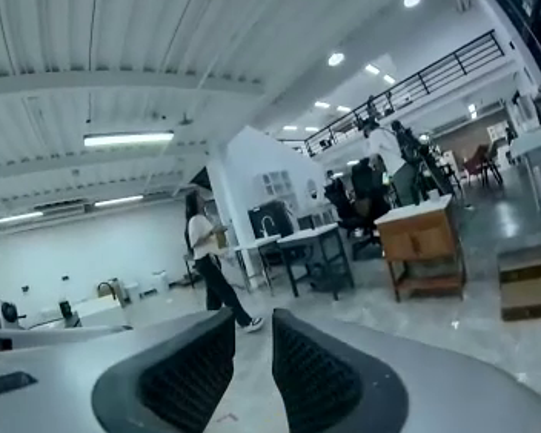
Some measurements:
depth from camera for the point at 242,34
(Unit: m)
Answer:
1.833 m
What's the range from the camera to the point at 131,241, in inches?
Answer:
201.5 in
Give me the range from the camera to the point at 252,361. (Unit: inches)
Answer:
68.6 in
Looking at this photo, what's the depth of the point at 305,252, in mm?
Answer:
3017 mm
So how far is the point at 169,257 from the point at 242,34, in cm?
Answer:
525.9 cm
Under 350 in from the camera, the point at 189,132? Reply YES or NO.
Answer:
YES
